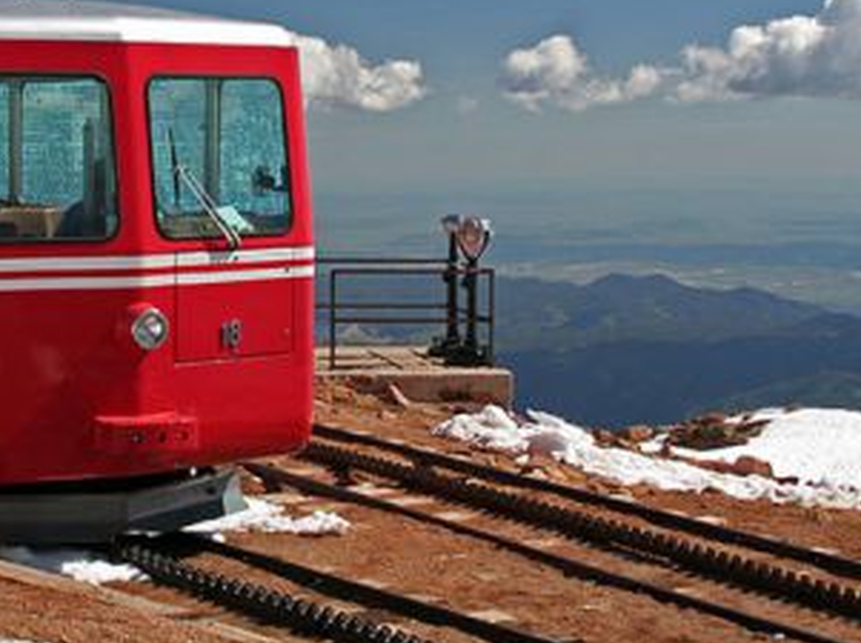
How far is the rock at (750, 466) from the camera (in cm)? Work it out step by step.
Edge pixels: (732, 464), (772, 468)
Real span ≈ 34.7 cm
Span in the image = √((772 - 732)² + (468 - 464)²) = 40 px
Focal length ≈ 1830 px
Distance = focal length · real span / span in the image = 1830 · 34.7 / 40 = 1587.5 cm
